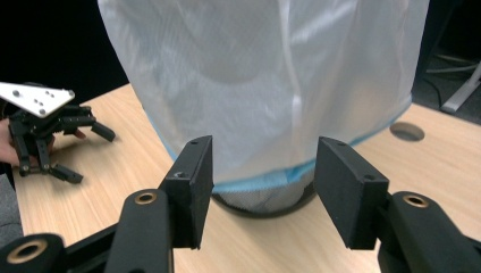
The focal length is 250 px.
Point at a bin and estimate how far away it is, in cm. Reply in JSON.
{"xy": [267, 85], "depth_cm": 15.5}
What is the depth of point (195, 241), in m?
0.076
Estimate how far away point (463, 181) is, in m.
0.316
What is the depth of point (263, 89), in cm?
15.7
